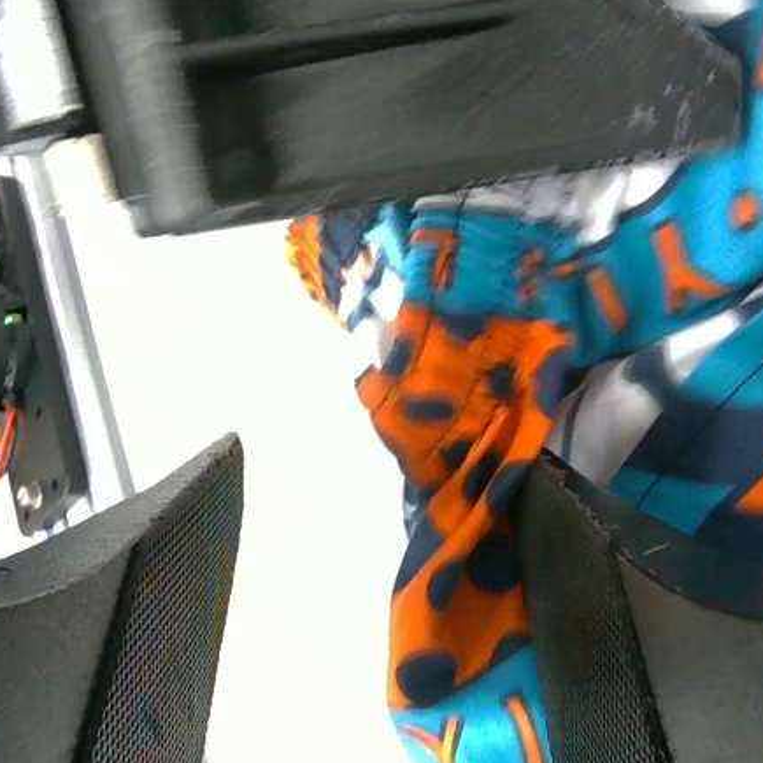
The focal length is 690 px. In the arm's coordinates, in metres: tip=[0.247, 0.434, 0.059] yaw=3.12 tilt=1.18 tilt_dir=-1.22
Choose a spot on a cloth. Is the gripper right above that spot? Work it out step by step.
Cloth: pixel (760, 421)
Going straight down, the gripper lands at: (467, 497)
Offset right in the image ≈ 0.071 m
Offset up in the image ≈ 0.013 m
Image right, in the arm's axes = (cos(yaw), sin(yaw)) = (cos(3.12), sin(3.12)) = (-1.000, 0.022)
Image up, in the arm's axes = (-sin(yaw), cos(yaw)) = (-0.022, -1.000)
Move = offset right × image right + offset up × image up = 0.071 × (-1.000, 0.022) + 0.013 × (-0.022, -1.000) = (-0.071, -0.011) m
Target = tip + move = (0.247, 0.434) + (-0.071, -0.011) = (0.176, 0.423) m
Distance to move = √((-0.071)² + (-0.011)²) = 0.072 m
Lined up (within 0.02 m)? 0.072 ≥ 0.02, so no
